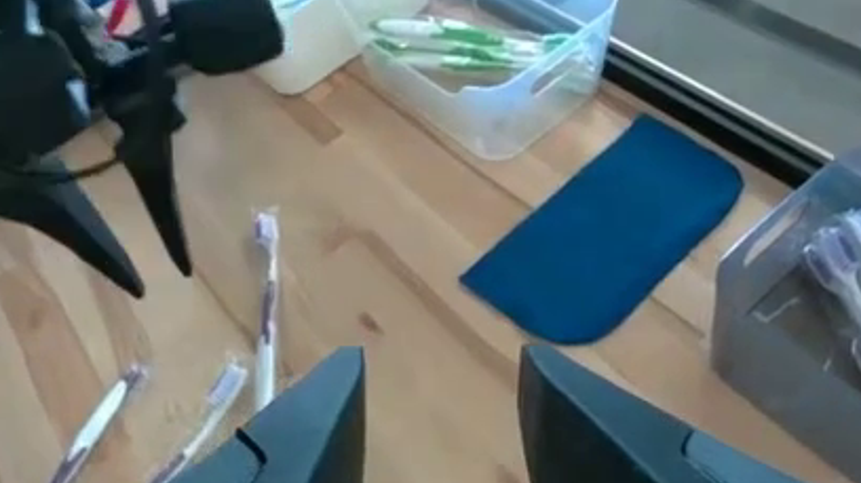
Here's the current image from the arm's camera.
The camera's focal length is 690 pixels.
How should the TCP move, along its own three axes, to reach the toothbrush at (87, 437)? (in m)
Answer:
left 0.212 m, then down 0.212 m, then forward 0.288 m
